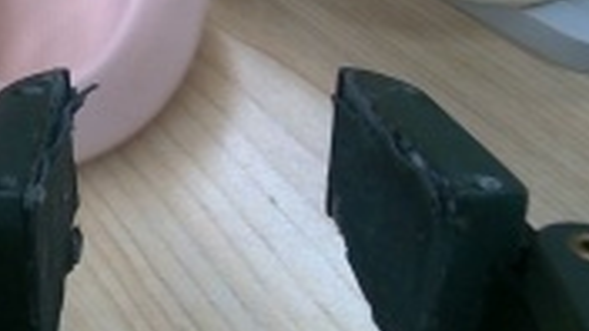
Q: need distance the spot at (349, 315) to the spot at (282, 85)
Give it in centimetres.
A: 6.6 cm
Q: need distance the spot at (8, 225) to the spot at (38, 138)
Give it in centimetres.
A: 1.4 cm
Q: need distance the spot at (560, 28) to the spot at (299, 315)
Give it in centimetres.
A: 9.7 cm
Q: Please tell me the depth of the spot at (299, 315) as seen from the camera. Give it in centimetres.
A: 18.1 cm
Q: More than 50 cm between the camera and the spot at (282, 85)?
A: no
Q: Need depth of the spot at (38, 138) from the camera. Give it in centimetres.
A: 8.0 cm
